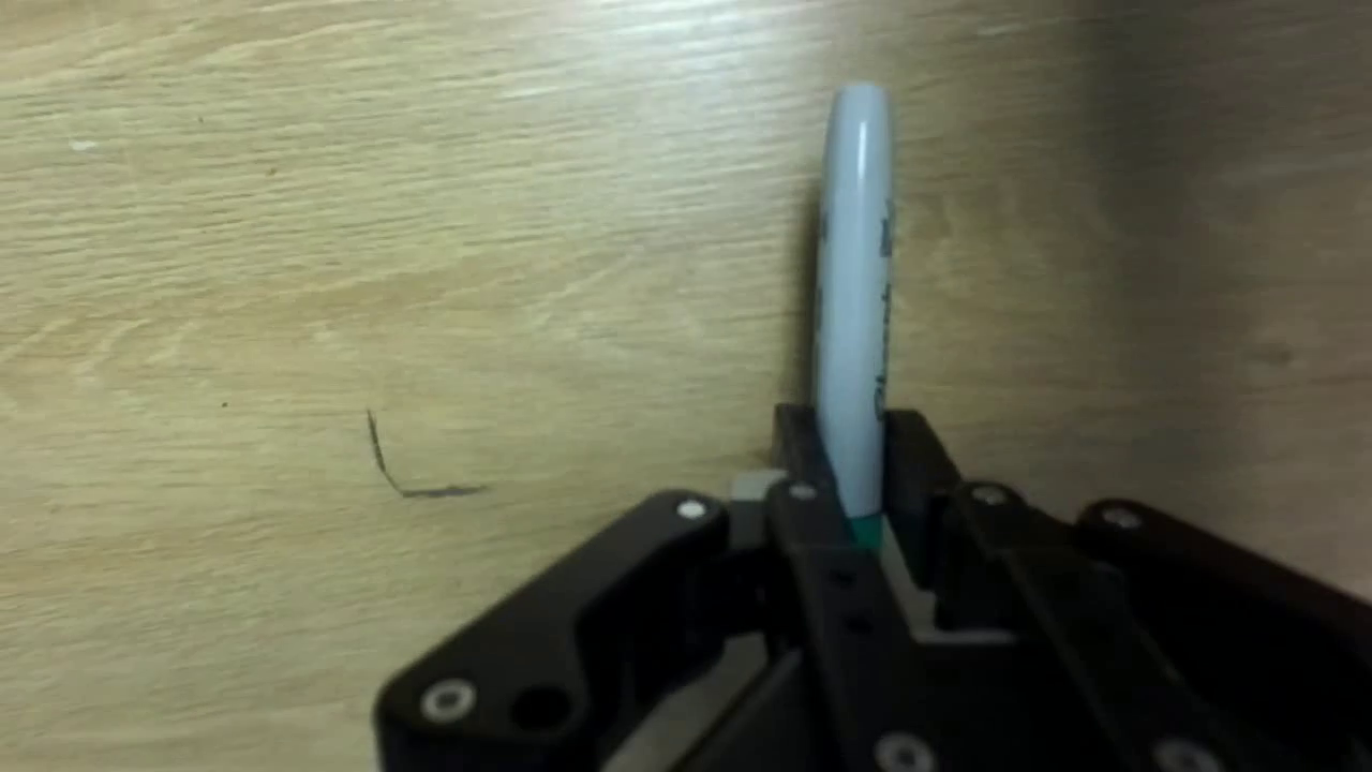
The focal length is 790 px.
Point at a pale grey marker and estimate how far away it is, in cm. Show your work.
Pixel: (858, 257)
Edges: (816, 316), (889, 318)
Span in pixels = √((889 − 816)² + (318 − 316)²) = 73 px
Actual span ≈ 1.5 cm
Depth = focal length × actual span / span in pixels = 790 × 1.5 / 73 = 16.2 cm
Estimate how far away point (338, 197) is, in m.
0.21
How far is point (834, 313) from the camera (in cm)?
16.0
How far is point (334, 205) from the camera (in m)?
0.21
